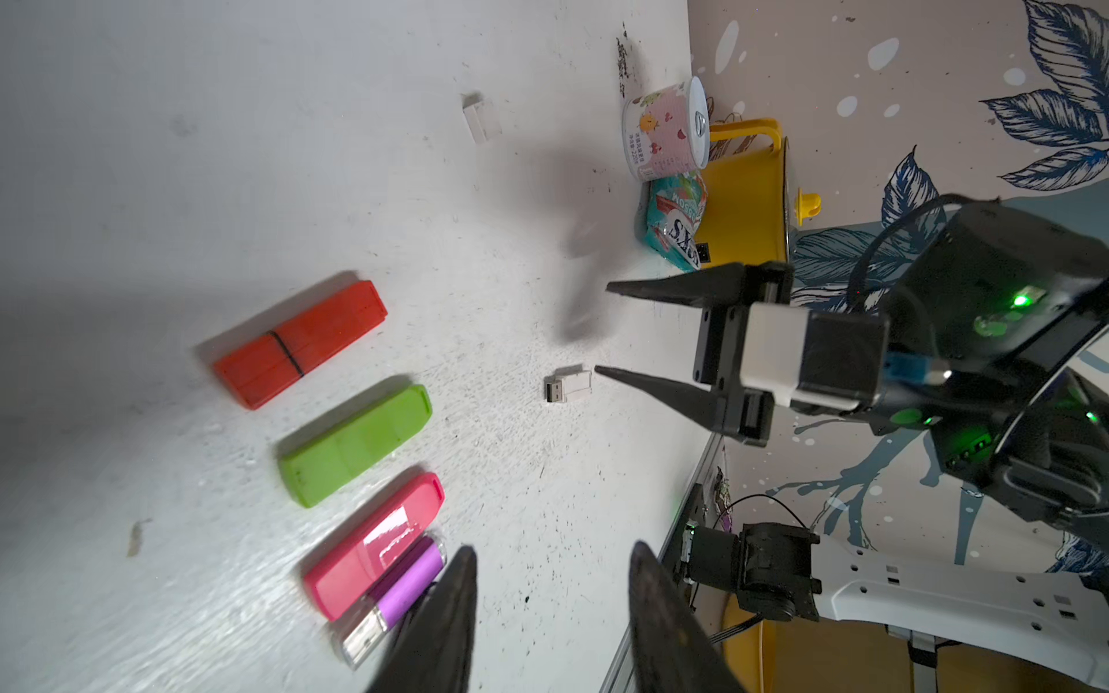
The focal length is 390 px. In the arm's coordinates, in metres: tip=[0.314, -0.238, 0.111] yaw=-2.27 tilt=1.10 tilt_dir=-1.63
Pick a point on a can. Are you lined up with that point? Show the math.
Can: at (664, 116)
Going straight down, the gripper lands at: (339, 496)
Gap right in the image ≈ 0.248 m
Gap up in the image ≈ 0.258 m
Image right, in the arm's axes = (cos(yaw), sin(yaw)) = (cos(-2.27), sin(-2.27)) = (-0.644, -0.765)
Image up, in the arm's axes = (-sin(yaw), cos(yaw)) = (0.765, -0.644)
Move = gap right × image right + gap up × image up = 0.248 × (-0.644, -0.765) + 0.258 × (0.765, -0.644) = (0.038, -0.356) m
Target = tip + move = (0.314, -0.238) + (0.038, -0.356) = (0.352, -0.594) m
Length of the move = √(0.038² + (-0.356)²) = 0.358 m
Lined up (within 0.02 m)? 0.358 ≥ 0.02, so no
